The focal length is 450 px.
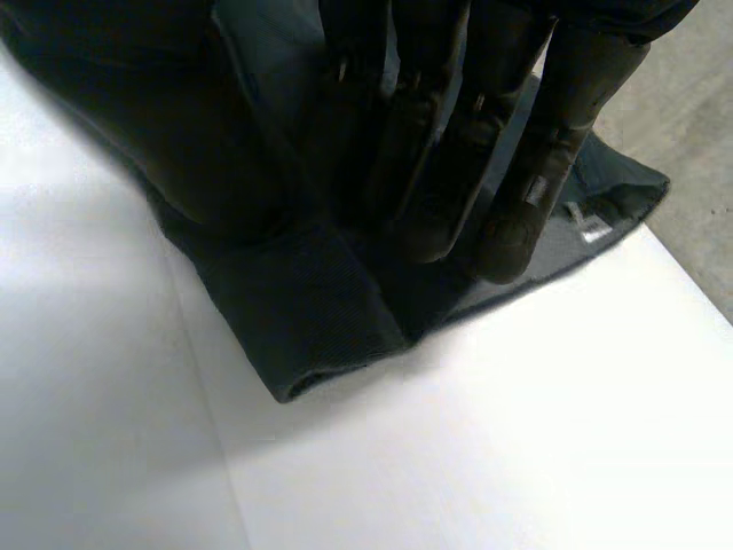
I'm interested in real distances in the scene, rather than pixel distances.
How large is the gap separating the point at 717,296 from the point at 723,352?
0.139 m

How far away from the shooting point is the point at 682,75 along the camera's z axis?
48.4 cm

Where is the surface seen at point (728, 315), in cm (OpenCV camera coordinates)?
(37.7, 4.6, 46.0)

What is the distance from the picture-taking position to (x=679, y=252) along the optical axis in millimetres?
489

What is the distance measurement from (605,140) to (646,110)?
0.167 ft

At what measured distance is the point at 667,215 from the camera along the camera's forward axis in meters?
0.498

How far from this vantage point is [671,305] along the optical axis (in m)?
0.351

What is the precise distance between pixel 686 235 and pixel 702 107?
135mm

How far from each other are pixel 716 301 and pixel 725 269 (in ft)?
0.113

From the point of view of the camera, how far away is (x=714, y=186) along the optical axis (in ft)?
1.530

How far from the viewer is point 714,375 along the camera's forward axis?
0.307 m

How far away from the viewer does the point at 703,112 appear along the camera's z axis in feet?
1.546

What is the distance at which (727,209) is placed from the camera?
0.459m

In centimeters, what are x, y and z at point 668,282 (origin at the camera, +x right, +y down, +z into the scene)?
(27.2, 1.0, 39.8)
